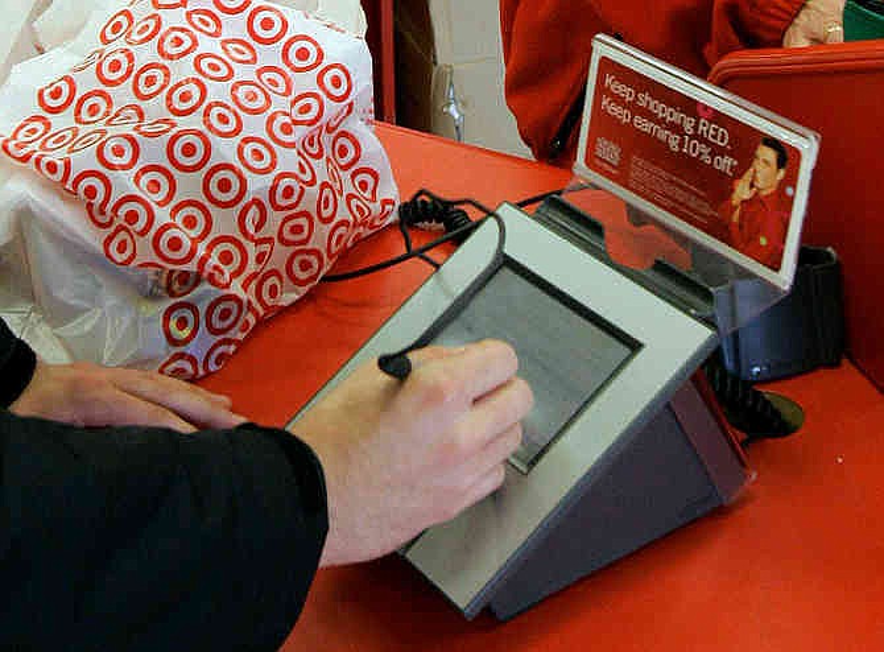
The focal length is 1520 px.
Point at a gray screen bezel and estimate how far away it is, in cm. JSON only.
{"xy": [582, 441], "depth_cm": 75.6}
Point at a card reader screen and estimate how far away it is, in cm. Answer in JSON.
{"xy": [542, 350], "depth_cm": 79.6}
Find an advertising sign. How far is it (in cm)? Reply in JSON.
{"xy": [698, 160], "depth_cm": 77.7}
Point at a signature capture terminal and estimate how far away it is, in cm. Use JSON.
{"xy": [591, 371], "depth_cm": 77.5}
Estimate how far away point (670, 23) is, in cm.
107.6
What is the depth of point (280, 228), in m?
0.970
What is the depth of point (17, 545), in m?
0.652
